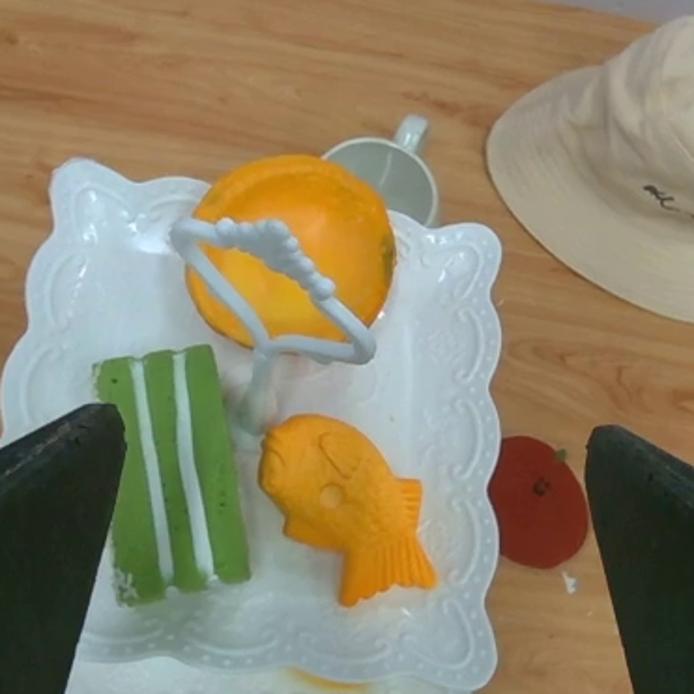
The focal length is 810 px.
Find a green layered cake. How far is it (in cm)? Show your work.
Location: (180, 543)
Edge pixels: (150, 354), (184, 591)
Span in pixels = sqrt((184 - 150)^2 + (591 - 354)^2) = 239 px
Physical span ≈ 6.3 cm
Distance from the camera = focal length * physical span / span in pixels = 810 * 6.3 / 239 = 21.4 cm
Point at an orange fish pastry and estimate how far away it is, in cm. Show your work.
Location: (333, 487)
Edge pixels: (283, 422), (415, 587)
Span in pixels = sqrt((415 - 283)^2 + (587 - 422)^2) = 211 px
Physical span ≈ 6.0 cm
Distance from the camera = focal length * physical span / span in pixels = 810 * 6.0 / 211 = 23.0 cm
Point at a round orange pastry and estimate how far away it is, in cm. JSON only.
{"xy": [300, 191], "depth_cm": 24.2}
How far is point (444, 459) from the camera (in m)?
0.246
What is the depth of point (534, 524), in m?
0.504
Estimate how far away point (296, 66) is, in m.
0.623
